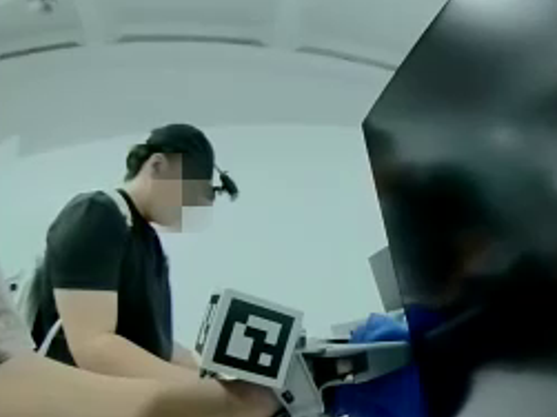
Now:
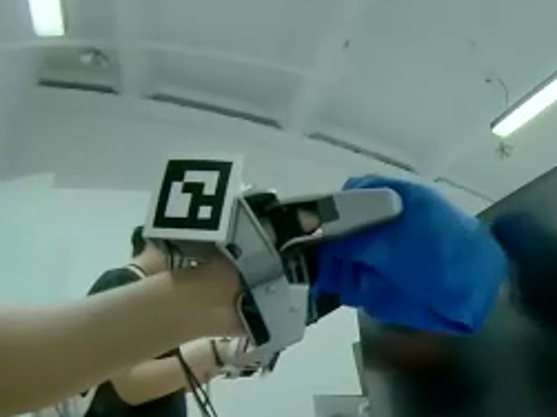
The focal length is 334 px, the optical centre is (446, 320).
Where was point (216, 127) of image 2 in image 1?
[190, 57]
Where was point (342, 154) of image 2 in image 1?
[335, 64]
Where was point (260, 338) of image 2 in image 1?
moved
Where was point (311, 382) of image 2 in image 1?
[332, 315]
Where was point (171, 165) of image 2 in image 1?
moved
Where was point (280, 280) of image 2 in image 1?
moved
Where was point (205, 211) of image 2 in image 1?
moved
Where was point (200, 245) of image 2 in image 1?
moved
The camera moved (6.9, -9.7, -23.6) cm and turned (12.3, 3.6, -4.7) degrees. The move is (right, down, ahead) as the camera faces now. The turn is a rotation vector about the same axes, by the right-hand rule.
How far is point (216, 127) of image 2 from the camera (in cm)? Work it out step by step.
Match in image 1: (190, 57)
Lens distortion: too large to triangulate
Depth by eye ≈ 226.2 cm
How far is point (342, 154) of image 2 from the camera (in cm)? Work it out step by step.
Match in image 1: (335, 64)
Lens distortion: too large to triangulate
Depth by eye ≈ 298.9 cm
